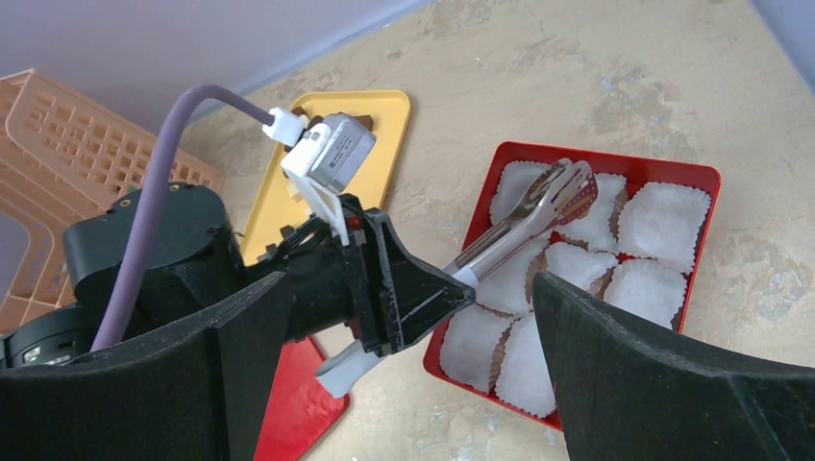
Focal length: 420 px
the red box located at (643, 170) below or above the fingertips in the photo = above
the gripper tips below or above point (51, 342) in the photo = above
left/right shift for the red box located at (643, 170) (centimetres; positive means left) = -21.8
